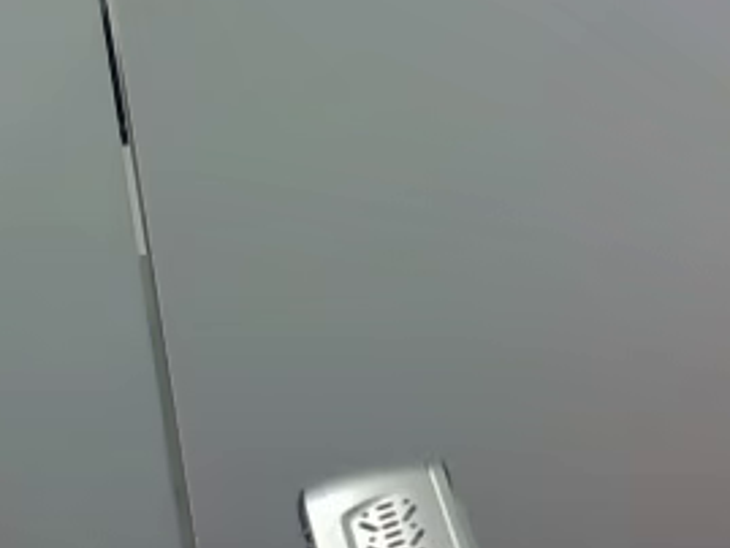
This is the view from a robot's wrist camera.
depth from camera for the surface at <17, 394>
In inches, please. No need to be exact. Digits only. 29
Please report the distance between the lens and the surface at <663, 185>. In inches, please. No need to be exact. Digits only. 32
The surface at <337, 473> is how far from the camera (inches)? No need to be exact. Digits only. 30
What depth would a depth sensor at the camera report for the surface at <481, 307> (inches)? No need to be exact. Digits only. 31
